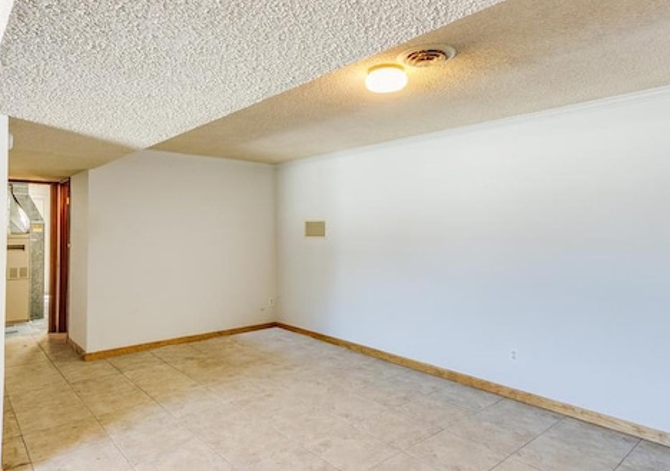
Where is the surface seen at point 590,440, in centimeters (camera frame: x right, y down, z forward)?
(171, 138, 286)

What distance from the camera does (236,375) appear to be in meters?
3.88

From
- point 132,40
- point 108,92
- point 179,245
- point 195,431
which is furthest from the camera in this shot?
point 179,245

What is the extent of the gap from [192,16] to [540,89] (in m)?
2.47

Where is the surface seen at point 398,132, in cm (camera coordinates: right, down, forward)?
(60, -99, 407)

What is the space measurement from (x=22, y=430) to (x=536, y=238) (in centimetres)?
410

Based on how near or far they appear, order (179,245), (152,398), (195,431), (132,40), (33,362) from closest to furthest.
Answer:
(132,40), (195,431), (152,398), (33,362), (179,245)

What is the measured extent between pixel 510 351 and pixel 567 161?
5.28ft

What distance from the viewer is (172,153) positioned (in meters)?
4.91

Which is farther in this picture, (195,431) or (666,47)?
(195,431)

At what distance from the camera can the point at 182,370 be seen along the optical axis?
13.1 feet

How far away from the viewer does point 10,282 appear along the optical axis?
5.60 metres

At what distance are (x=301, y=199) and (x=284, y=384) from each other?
2594 millimetres

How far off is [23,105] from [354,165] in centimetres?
333

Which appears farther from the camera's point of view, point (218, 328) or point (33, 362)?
point (218, 328)

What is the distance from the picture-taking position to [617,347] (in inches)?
120

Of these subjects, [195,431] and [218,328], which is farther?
[218,328]

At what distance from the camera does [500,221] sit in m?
3.68

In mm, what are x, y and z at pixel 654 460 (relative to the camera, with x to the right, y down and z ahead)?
(1964, 1389, 2638)

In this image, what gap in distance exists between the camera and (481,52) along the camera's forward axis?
2320 mm

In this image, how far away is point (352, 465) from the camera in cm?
241

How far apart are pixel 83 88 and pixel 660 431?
402 cm

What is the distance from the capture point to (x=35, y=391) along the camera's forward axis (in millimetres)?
3366
